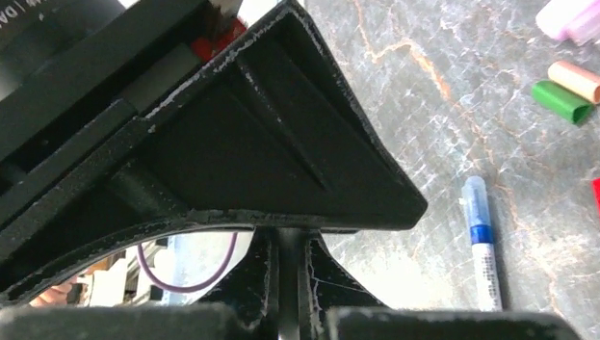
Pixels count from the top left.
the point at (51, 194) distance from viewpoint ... 0.085 m.
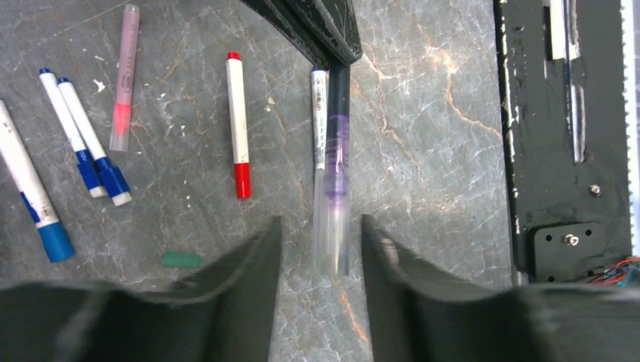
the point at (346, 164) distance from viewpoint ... 0.134 m.
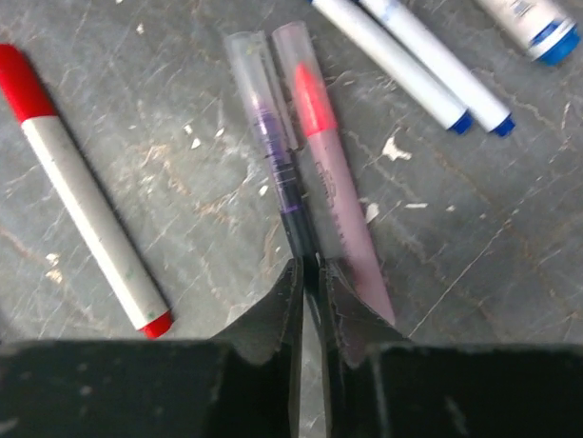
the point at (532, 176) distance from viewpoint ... 0.150 m.
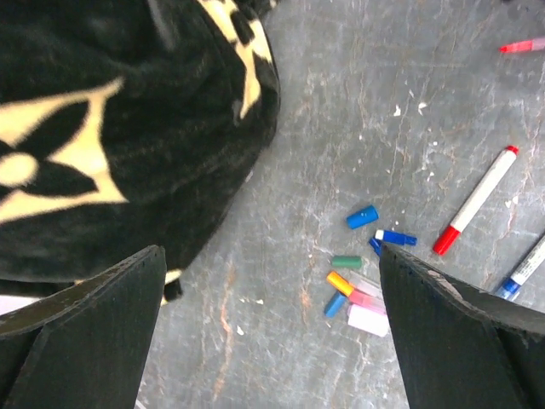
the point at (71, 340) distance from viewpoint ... 0.080 m.
